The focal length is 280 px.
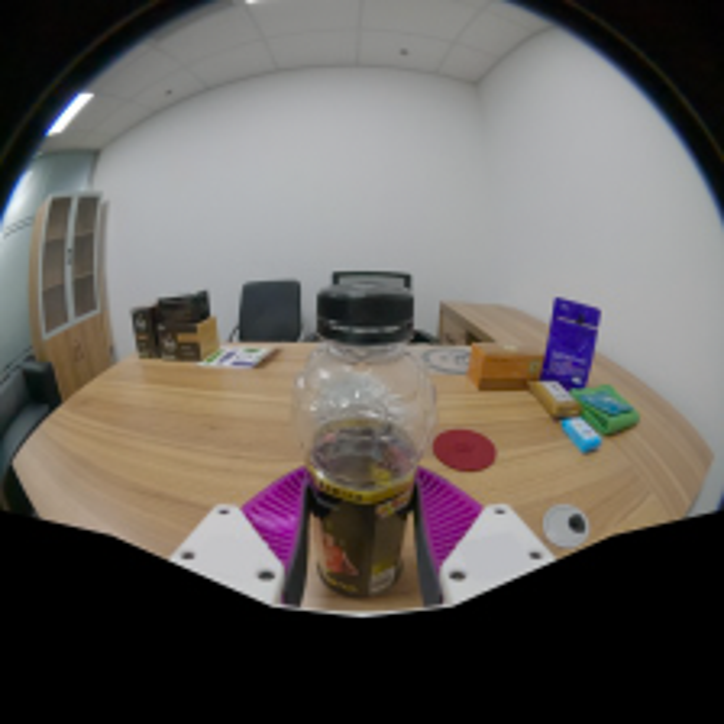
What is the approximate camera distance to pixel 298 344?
2.490 feet

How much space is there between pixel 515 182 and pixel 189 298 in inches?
67.22

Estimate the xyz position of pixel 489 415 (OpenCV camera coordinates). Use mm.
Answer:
(212, 92, 437)

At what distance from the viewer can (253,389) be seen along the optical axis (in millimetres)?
505

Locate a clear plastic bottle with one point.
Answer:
(363, 479)

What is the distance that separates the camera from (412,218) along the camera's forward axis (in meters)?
1.63

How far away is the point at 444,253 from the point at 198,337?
5.194 ft

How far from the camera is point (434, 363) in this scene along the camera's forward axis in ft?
2.12

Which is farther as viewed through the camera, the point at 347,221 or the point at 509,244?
the point at 347,221

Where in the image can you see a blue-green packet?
(602,408)

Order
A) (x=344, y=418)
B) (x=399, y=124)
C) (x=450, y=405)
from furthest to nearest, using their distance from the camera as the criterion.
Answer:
(x=399, y=124), (x=450, y=405), (x=344, y=418)

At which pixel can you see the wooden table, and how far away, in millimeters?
(195, 415), 405 millimeters

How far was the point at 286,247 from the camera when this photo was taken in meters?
1.67

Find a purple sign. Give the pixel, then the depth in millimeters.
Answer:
(573,340), 486 millimeters

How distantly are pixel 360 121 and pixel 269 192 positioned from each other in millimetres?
794

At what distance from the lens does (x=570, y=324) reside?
0.49 metres

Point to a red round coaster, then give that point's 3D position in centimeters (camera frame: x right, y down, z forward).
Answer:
(460, 450), at (13.0, 12.2, 35.2)

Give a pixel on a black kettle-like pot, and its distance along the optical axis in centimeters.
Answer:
(366,321), 9.1 centimeters

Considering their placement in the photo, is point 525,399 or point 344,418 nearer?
point 344,418

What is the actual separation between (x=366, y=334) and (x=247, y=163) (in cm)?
204.8

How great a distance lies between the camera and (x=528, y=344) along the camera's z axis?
0.81 metres

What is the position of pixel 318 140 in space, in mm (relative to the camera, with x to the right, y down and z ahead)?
(-299, -1447, 1413)

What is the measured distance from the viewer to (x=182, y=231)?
156.5 centimetres
